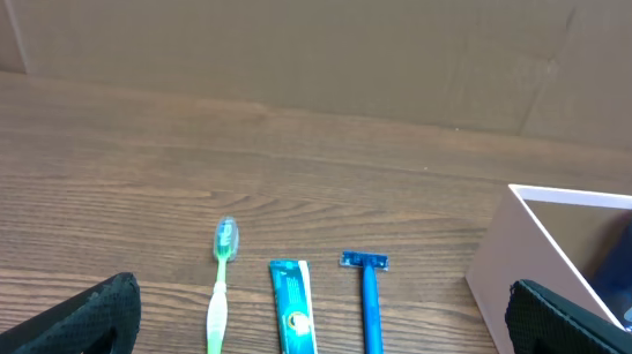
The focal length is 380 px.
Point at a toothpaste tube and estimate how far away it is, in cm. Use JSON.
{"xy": [291, 276], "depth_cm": 29.9}
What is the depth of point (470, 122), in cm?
63.3
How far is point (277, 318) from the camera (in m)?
0.276
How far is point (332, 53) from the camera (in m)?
0.568
